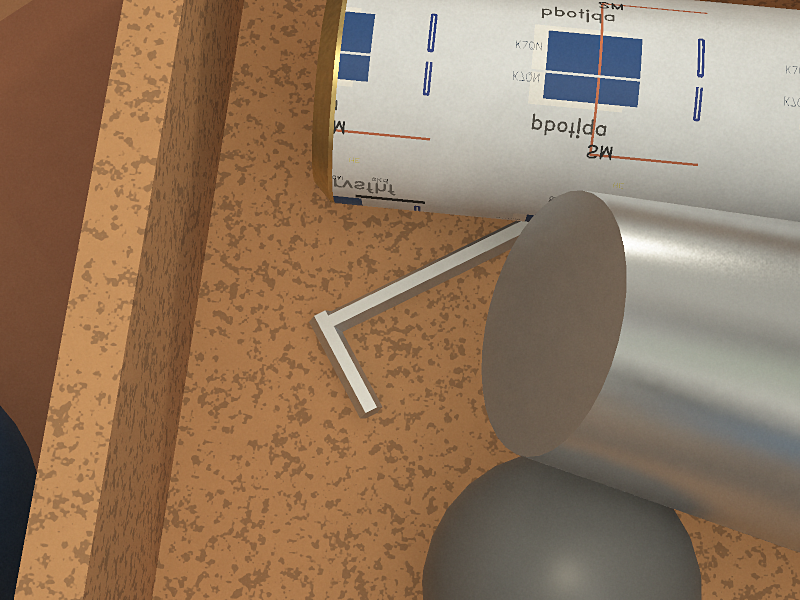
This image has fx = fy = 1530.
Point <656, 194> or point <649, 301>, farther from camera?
point <656, 194>

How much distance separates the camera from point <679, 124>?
approximately 12.7 inches

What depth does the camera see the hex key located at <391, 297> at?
approximately 14.1 inches

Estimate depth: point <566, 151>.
approximately 12.8 inches

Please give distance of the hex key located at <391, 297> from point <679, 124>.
approximately 3.1 inches

